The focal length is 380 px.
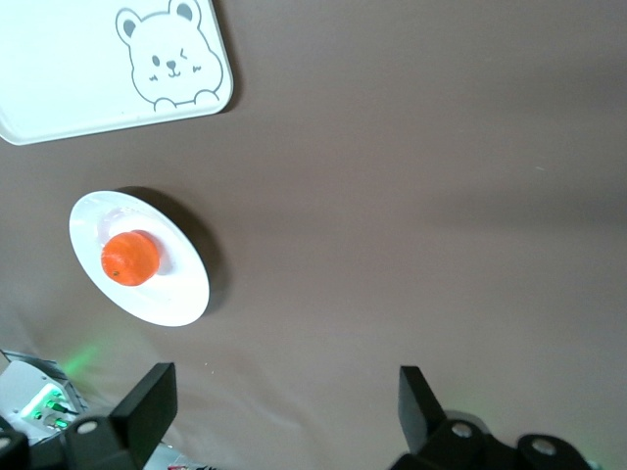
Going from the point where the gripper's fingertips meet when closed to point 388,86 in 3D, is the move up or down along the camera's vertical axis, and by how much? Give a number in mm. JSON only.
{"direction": "up", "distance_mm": 196}

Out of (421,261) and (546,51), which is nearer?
(546,51)

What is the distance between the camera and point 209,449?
2.731ft

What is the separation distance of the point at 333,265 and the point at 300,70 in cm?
22.4

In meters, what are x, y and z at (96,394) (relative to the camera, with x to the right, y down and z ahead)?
(-0.506, 0.364, 0.866)

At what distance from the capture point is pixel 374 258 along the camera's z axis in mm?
441

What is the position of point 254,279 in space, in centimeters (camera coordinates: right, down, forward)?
(-8.4, 5.9, 52.0)

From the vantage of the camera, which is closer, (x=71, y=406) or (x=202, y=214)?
(x=202, y=214)

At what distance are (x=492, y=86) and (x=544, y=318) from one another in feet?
0.844

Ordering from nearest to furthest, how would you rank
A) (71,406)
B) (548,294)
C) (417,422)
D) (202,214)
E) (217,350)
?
1. (417,422)
2. (548,294)
3. (202,214)
4. (217,350)
5. (71,406)

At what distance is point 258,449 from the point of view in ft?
2.505

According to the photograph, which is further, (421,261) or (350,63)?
(421,261)

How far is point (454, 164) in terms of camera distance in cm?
35.9

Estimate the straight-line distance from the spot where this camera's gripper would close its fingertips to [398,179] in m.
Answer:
0.267

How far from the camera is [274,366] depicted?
0.604 metres

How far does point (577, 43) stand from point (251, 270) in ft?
1.357

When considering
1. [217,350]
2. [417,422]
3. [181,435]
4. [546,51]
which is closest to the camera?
[417,422]

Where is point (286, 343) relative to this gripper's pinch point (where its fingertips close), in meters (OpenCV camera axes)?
(-0.033, 0.100, 0.402)

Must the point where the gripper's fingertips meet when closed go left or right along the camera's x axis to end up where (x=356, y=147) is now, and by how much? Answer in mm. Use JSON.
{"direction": "right", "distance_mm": 51}

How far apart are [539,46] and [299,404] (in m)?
0.588

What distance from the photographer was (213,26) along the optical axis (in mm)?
360

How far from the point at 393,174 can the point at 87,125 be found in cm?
38.1

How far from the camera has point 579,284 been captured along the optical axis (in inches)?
14.98

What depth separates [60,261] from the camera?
642 mm

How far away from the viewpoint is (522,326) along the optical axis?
42.6 cm

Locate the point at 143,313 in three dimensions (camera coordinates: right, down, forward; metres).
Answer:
(-0.268, 0.120, 0.587)

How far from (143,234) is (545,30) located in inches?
19.83
